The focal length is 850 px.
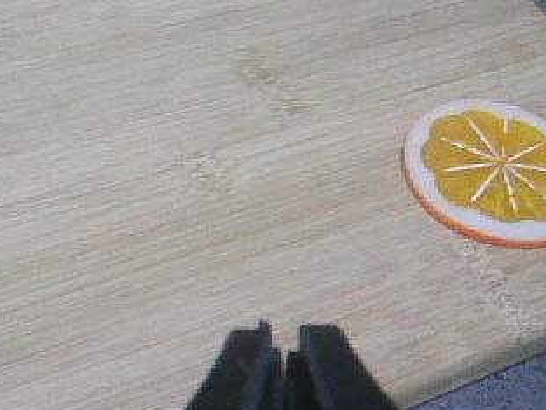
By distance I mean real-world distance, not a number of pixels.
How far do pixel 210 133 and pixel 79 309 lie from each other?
71 mm

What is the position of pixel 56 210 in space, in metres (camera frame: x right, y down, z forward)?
(-0.061, 0.001, 0.242)

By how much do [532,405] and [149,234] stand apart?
11.5 centimetres

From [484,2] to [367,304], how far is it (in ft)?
0.470

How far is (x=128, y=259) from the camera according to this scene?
23.4 cm

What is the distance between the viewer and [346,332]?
0.226 m

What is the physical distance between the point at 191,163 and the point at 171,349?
2.45 inches

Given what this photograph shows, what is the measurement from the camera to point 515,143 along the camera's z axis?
0.267m

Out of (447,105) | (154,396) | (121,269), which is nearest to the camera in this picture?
(154,396)

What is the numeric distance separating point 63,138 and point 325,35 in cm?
9.9

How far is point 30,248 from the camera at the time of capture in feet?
0.766

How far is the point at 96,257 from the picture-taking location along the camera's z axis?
9.20 inches

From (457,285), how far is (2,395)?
122 mm

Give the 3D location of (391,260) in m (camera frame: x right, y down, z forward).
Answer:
(0.033, 0.016, 0.241)

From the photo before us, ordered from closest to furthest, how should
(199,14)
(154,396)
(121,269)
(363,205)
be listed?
(154,396) < (121,269) < (363,205) < (199,14)

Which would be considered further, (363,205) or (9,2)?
(9,2)

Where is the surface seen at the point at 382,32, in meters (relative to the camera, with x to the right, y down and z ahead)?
(0.039, -0.061, 0.301)

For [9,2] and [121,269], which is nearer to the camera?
[121,269]

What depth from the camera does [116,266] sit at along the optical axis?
0.762ft

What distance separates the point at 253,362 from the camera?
0.111 m

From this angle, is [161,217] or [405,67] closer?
[161,217]

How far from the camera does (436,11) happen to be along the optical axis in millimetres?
311

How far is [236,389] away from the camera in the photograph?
0.336ft
